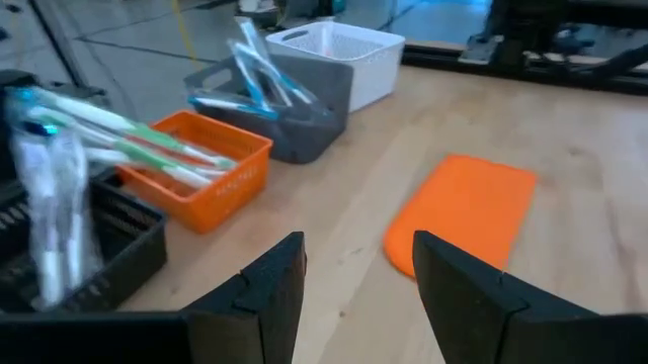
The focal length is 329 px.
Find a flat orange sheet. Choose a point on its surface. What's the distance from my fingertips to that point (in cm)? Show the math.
Where the fingertips would meet: pixel (357, 242), depth ≈ 11.0 cm
Flat orange sheet: pixel (461, 207), depth ≈ 32.7 cm
Ahead = object depth - fingertip depth = 32.7 - 11.0 = 21.7 cm
Right of the fingertips ≈ 12.4 cm
Down from the fingertips ≈ 0.2 cm
Straight-line distance = sqrt(ahead^2 + right^2 + down^2) = sqrt(21.7^2 + 12.4^2 + 0.2^2) = 25.0 cm
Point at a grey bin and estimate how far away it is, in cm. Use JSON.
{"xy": [303, 128], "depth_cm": 36.7}
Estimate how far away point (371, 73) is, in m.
0.473
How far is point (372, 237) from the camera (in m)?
0.304
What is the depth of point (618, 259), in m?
0.274
